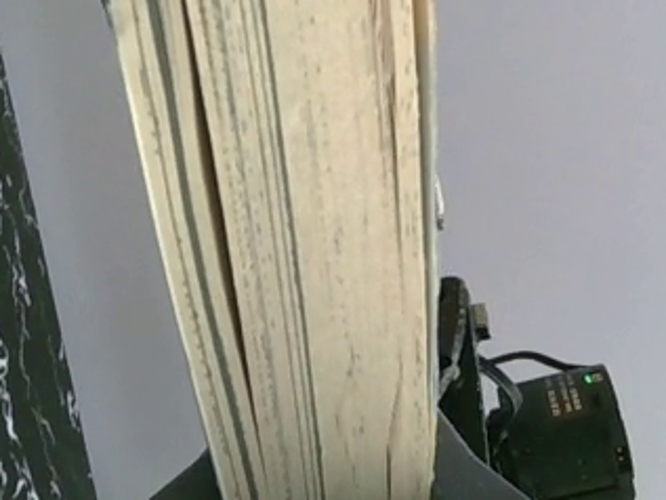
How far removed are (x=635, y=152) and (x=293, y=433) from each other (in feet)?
2.434

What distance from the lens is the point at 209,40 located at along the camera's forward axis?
0.226 feet

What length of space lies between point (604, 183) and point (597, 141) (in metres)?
0.039

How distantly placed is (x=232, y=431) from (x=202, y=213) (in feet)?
0.068

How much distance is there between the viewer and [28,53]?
0.830 meters

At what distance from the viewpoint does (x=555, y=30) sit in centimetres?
76.1

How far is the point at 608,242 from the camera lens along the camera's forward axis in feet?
2.486

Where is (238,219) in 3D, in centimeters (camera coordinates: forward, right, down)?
(7.2, -0.8, -0.3)

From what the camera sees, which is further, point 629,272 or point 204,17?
point 629,272

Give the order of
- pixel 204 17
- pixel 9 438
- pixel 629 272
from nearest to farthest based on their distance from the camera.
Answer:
1. pixel 204 17
2. pixel 9 438
3. pixel 629 272

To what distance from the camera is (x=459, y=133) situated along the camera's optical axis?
0.773 metres

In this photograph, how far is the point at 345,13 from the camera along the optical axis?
0.071m

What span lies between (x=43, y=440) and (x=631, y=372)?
0.546m

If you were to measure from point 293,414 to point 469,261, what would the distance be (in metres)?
0.709

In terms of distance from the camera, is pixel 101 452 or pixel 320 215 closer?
pixel 320 215

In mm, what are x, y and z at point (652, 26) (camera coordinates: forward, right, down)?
(750, 293, -205)

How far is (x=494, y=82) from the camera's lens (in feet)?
2.519

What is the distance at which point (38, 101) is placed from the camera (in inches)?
32.65

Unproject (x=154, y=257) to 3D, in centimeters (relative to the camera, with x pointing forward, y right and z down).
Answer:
(81.9, -17.5, 0.8)

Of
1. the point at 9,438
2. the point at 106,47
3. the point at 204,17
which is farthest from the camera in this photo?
the point at 106,47

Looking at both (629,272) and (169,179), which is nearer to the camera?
(169,179)

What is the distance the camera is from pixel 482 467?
103 mm

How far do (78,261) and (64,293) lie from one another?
3.5 centimetres
